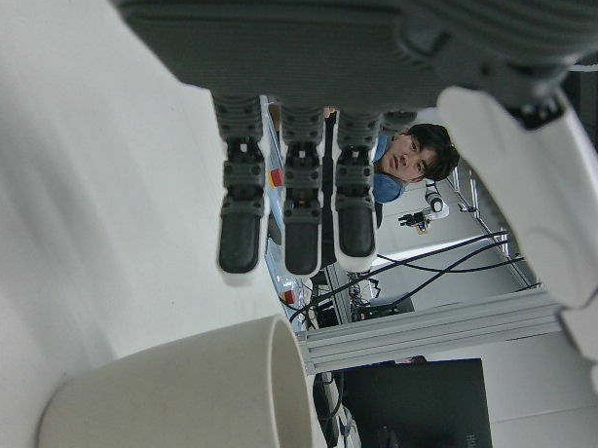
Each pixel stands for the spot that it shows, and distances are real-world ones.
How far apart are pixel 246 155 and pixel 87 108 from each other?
153 mm

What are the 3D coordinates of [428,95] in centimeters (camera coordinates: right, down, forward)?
(2.6, -2.6, 9.1)

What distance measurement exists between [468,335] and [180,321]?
465mm

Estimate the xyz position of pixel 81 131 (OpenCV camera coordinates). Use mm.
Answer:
(-129, -55, 267)

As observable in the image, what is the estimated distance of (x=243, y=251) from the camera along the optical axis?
0.173m

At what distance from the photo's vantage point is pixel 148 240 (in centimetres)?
31.9

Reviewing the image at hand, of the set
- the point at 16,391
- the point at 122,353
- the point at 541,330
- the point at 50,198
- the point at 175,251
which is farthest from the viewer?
the point at 541,330

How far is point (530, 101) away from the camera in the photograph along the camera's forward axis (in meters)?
0.074

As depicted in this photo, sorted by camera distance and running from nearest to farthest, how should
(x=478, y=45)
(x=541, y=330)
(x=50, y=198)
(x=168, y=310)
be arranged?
(x=478, y=45)
(x=50, y=198)
(x=168, y=310)
(x=541, y=330)

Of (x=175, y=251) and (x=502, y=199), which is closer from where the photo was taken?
(x=502, y=199)

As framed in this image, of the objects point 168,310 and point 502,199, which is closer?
point 502,199

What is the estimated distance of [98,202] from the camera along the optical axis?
270mm

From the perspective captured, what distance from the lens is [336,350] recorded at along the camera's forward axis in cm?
67.9

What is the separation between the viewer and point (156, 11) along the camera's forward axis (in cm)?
7.8

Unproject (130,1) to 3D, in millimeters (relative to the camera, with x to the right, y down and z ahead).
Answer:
(-29, -38, 77)

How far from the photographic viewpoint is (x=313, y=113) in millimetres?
182

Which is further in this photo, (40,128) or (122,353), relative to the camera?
(122,353)

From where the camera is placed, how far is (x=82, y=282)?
0.239 metres

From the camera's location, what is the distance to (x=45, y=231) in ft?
0.723

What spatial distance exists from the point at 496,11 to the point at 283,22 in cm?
3.4

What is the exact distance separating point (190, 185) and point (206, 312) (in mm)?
117

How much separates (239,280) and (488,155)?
0.383 feet

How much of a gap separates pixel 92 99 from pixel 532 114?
277 mm
